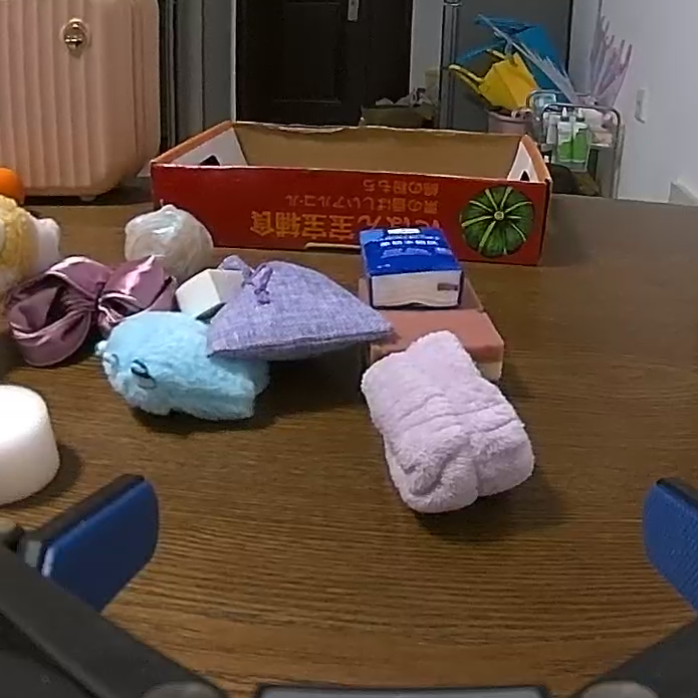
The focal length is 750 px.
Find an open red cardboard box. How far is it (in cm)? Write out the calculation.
Position in the image: (353, 189)
Endpoints: (151, 182), (549, 202)
Apparent size = sqrt((549 - 151)**2 + (202 - 182)**2) = 399 px
Physical size ~ 32.4 cm
Distance from the camera = focal length * physical size / apparent size = 750 * 32.4 / 399 = 60.9 cm
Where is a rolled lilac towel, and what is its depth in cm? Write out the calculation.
Position in the image: (447, 422)
Endpoints: (381, 442), (503, 395)
Apparent size = sqrt((503 - 381)**2 + (442 - 395)**2) = 131 px
Physical size ~ 5.3 cm
Distance from the camera = focal length * physical size / apparent size = 750 * 5.3 / 131 = 30.3 cm
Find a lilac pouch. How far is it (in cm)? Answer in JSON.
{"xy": [291, 319], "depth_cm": 37.4}
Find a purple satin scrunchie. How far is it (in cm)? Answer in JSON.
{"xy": [81, 306], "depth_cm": 42.5}
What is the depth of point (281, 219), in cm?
59.6
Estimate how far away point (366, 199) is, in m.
0.584
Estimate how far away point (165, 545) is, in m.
0.277
